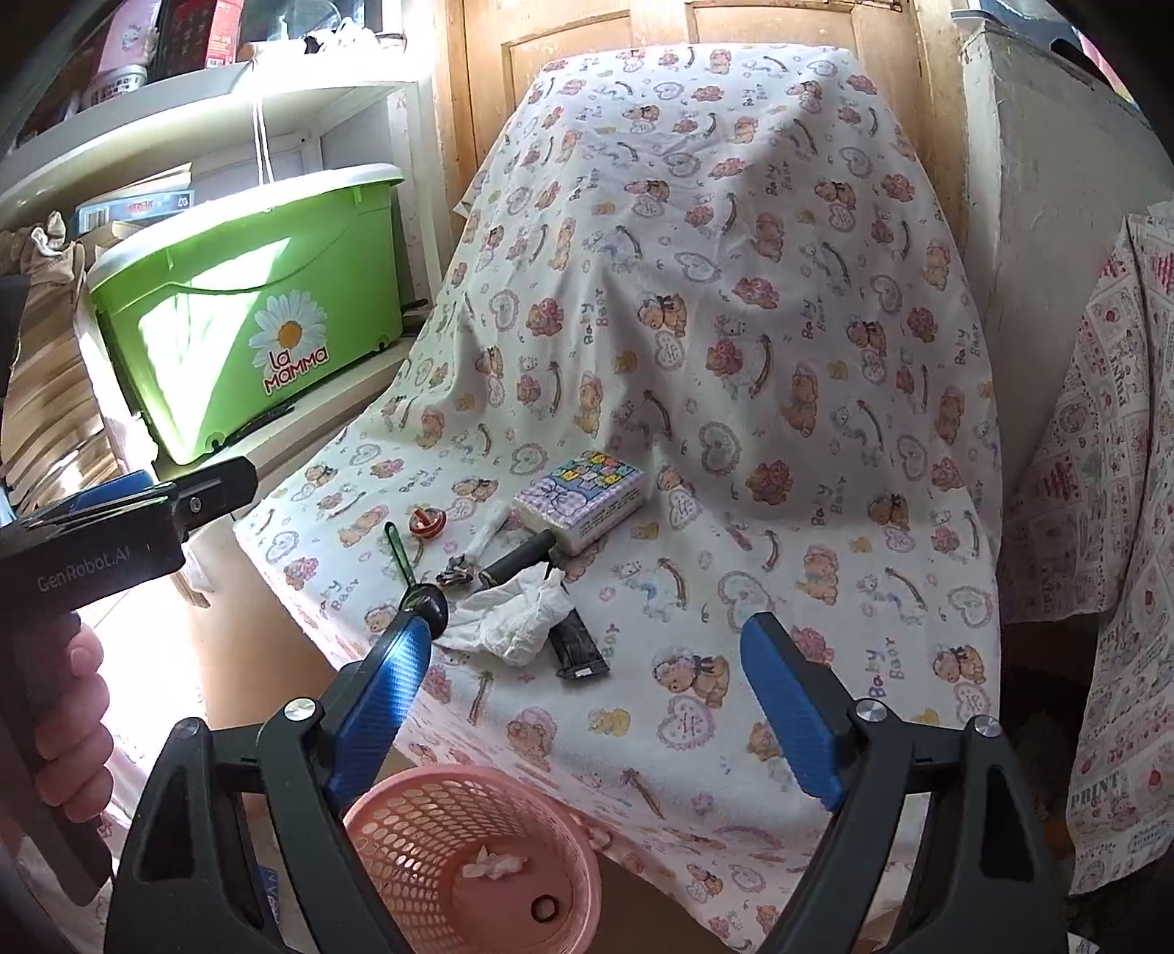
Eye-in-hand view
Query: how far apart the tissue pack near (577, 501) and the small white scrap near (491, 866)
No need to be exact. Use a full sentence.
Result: As the crow flies, the tissue pack near (577, 501) to the small white scrap near (491, 866) is 49 cm.
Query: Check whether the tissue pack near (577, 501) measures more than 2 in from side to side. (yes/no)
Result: Yes
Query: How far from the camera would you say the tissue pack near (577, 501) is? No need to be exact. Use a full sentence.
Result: The estimated depth of the tissue pack near (577, 501) from the camera is 27 cm.
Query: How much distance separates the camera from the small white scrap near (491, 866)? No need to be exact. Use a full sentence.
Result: The distance between the lens and the small white scrap near (491, 866) is 41 cm.
